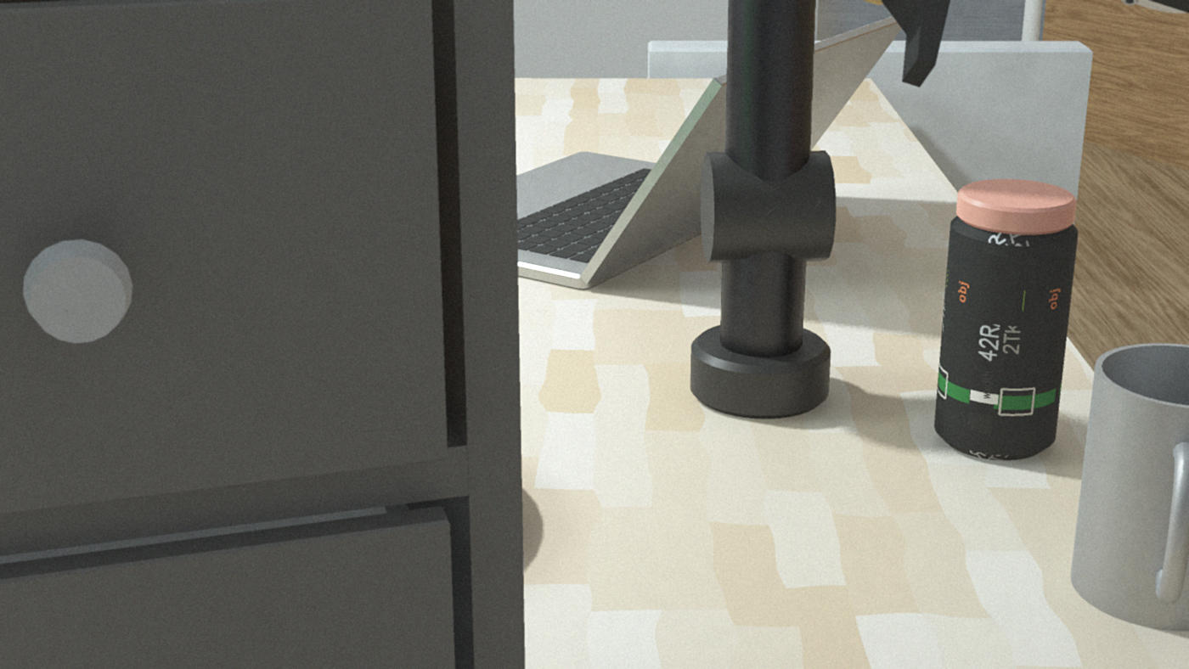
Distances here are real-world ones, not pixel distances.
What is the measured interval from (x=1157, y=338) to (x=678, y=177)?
245.0cm

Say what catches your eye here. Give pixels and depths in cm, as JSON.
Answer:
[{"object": "jar", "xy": [1005, 317], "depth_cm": 89.8}]

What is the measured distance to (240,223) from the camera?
457 mm

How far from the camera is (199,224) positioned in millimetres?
454

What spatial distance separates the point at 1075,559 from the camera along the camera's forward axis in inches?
31.23

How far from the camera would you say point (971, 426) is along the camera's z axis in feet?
3.042

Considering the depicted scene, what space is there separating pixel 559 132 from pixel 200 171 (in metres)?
1.253

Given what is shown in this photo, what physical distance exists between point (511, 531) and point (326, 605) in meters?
0.065

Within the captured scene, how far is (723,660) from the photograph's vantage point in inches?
28.91

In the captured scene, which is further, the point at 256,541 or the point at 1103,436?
the point at 1103,436

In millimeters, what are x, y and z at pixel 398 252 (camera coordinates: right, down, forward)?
(-57, -24, 474)

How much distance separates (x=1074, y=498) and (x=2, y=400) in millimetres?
614

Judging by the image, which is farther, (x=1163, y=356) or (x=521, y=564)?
(x=1163, y=356)

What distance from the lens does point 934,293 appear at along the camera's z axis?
3.966ft

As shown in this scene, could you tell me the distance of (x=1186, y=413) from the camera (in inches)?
28.37

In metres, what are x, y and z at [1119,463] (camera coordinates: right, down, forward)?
(0.243, 0.059, 0.747)

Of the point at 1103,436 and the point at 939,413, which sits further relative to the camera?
the point at 939,413

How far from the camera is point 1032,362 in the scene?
2.975 feet
